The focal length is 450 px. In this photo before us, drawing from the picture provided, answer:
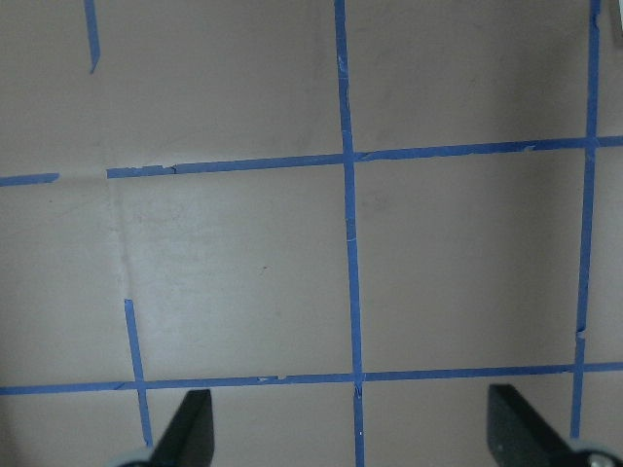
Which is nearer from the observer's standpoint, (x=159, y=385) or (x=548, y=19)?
(x=548, y=19)

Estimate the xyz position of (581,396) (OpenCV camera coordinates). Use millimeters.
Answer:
(291, 182, 492)

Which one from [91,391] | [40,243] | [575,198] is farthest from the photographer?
[91,391]

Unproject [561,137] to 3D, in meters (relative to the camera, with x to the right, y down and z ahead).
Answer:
(0.240, -0.092, 0.442)

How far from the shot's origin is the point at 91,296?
0.494 metres

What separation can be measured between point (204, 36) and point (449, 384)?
0.444 meters

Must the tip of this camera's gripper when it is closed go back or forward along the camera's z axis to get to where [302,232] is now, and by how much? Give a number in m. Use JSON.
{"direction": "forward", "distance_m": 0.311}

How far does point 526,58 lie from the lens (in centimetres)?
42.9

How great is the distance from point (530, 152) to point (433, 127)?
0.324 feet

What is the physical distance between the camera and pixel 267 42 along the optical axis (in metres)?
0.437

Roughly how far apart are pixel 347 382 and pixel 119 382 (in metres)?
0.259

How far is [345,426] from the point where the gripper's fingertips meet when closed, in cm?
38.7

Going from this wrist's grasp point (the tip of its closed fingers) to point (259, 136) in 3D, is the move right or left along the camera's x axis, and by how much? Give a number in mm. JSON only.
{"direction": "left", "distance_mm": 69}

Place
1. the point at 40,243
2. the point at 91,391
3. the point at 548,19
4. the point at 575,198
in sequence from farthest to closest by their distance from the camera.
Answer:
the point at 91,391
the point at 40,243
the point at 575,198
the point at 548,19

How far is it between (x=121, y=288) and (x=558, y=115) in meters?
0.485

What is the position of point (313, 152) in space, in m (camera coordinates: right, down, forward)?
(-0.003, -0.079, 0.455)

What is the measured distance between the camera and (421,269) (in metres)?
0.472

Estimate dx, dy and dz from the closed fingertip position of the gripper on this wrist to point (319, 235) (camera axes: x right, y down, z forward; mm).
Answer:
(-8, -54, 311)

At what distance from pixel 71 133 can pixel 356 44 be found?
0.303 metres

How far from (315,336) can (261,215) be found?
14.5 cm

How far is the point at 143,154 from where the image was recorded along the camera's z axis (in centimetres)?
46.2

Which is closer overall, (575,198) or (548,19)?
(548,19)

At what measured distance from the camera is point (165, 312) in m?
0.494

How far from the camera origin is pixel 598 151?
0.443 m

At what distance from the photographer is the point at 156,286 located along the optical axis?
1.603 ft

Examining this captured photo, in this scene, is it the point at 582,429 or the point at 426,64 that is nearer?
the point at 426,64

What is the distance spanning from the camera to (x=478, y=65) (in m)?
0.432
